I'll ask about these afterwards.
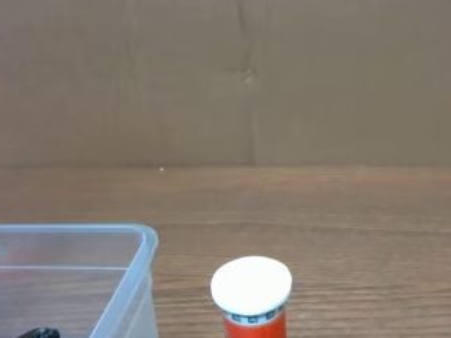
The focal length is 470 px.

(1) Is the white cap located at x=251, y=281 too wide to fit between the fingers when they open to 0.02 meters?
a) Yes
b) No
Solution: a
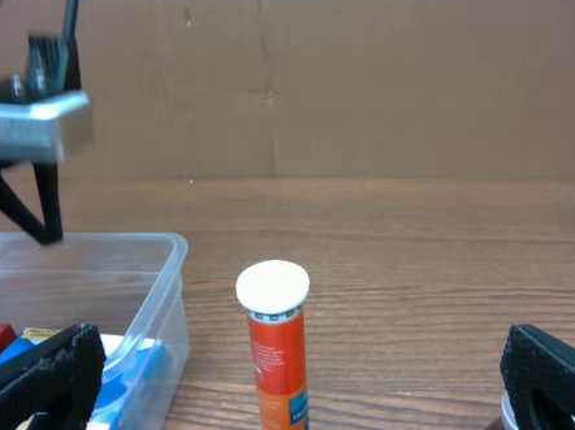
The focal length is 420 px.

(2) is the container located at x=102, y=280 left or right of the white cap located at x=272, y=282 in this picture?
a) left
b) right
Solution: a
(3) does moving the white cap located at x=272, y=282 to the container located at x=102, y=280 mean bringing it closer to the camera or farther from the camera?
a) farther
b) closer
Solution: a
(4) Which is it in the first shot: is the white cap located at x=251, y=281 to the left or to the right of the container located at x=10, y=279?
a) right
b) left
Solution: a
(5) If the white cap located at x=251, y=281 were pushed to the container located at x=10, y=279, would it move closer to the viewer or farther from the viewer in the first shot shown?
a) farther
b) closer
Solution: a
